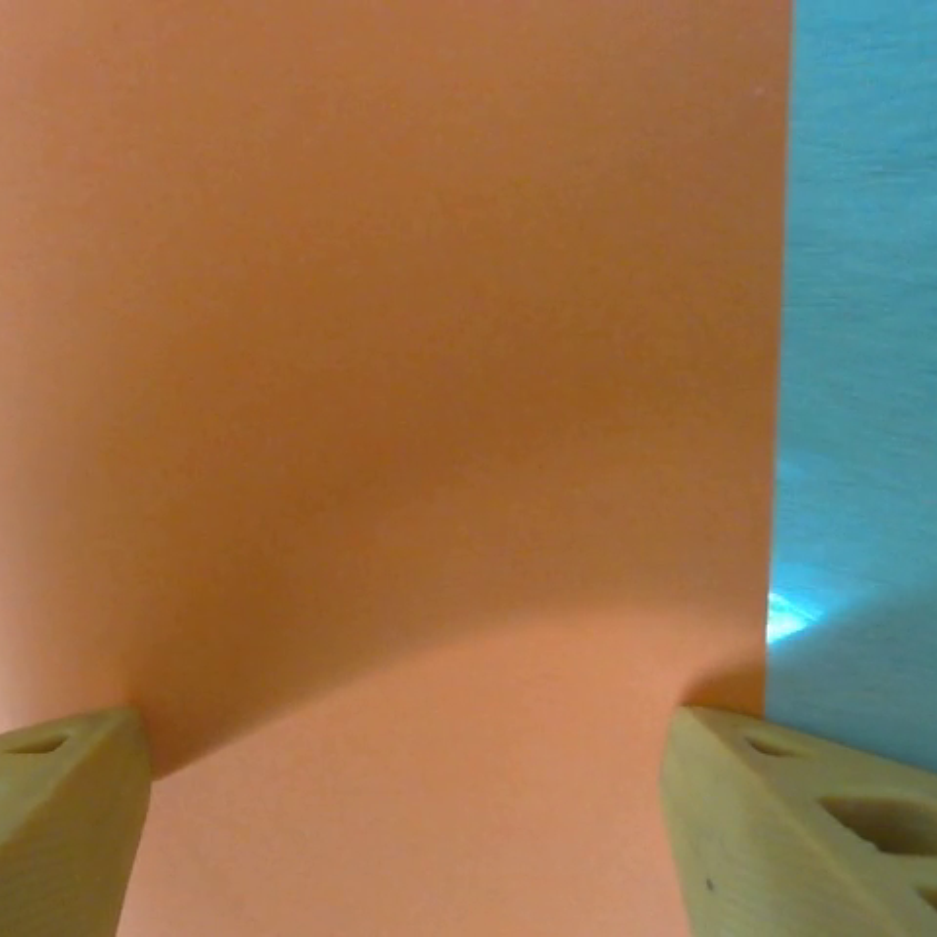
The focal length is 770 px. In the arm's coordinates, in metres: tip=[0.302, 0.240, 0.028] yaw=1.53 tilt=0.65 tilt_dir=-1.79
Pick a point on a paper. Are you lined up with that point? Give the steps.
Paper: at (309, 352)
Going straight down, the gripper lands at: (438, 712)
Error right in the picture ≈ -0.016 m
Error up in the picture ≈ 0.045 m
Picture right, in the arm's axes = (cos(yaw), sin(yaw)) = (cos(1.53), sin(1.53)) = (0.041, 0.999)
Picture up, in the arm's axes = (-sin(yaw), cos(yaw)) = (-0.999, 0.041)
Move = error right × picture right + error up × picture up = -0.016 × (0.041, 0.999) + 0.045 × (-0.999, 0.041) = (-0.046, -0.014) m
Goal = tip + move = (0.302, 0.240) + (-0.046, -0.014) = (0.256, 0.226) m
Length of the move = √((-0.046)² + (-0.014)²) = 0.048 m
Lined up (within 0.02 m)? 0.048 ≥ 0.02, so no
